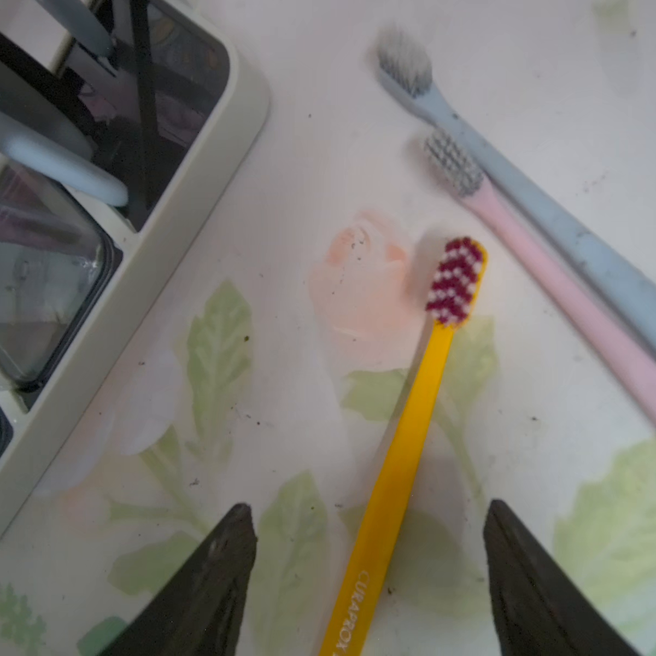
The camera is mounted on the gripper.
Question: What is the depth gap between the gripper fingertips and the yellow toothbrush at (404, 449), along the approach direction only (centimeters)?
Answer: 2.1

